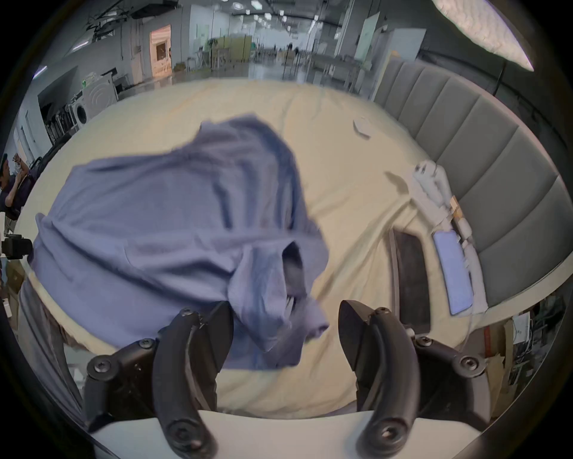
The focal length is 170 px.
[request] what depth is the spot at pixel column 200, row 97 at
(A) 98.1 cm (B) 44.9 cm (C) 214.4 cm (D) 20.5 cm
[reply] B
[request] How far is the spot at pixel column 372, row 198 from me, looking through this camera?
(A) 17.1 cm (B) 10.5 cm (C) 27.7 cm
[reply] C
[request] Say how far the spot at pixel column 372, row 292 is from the spot at pixel column 200, row 97.
(A) 75.8 cm (B) 230.0 cm (C) 132.0 cm
[reply] A
